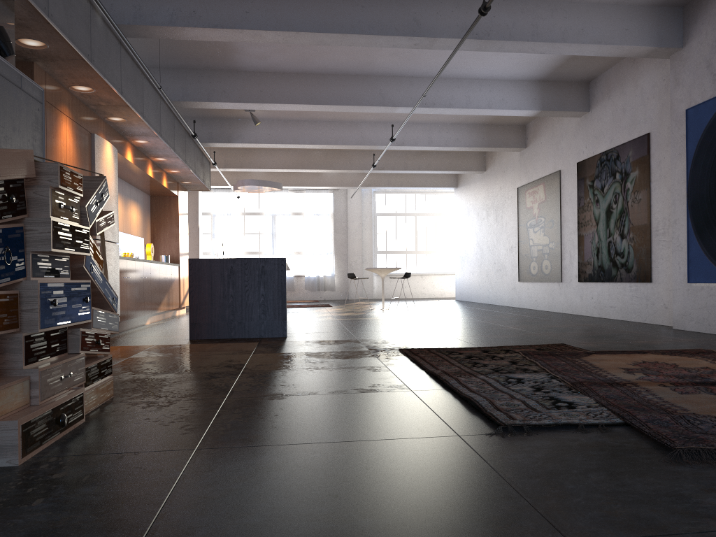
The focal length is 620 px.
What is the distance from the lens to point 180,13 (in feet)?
22.2

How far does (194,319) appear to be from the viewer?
7331mm

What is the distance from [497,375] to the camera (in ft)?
13.6

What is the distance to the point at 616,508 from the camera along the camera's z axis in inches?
71.5

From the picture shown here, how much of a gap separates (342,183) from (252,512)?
56.2 feet

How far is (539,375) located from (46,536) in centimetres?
315

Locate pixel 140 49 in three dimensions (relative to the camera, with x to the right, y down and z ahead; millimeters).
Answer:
(-3430, -3276, 8715)

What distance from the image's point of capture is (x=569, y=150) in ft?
37.0

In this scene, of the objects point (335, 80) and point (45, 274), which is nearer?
point (45, 274)

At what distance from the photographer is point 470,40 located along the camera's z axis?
725 cm

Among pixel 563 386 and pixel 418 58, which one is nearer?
pixel 563 386

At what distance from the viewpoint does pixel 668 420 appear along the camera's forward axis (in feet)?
9.05

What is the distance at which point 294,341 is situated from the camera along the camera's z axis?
272 inches

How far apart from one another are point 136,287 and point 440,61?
5.68 meters

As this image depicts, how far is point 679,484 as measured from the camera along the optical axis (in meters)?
2.02

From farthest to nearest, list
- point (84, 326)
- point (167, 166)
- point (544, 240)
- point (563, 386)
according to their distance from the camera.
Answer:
point (544, 240) > point (167, 166) > point (563, 386) > point (84, 326)

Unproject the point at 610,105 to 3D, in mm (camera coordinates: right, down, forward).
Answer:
(3577, -2785, 9790)

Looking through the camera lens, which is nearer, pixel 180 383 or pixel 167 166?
pixel 180 383

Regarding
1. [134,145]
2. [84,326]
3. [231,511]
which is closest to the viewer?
[231,511]

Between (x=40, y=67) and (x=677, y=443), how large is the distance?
241 inches

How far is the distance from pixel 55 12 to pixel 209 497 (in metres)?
4.56

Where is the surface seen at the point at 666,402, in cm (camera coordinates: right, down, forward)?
(146, 62, 321)

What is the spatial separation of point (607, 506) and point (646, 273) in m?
7.71
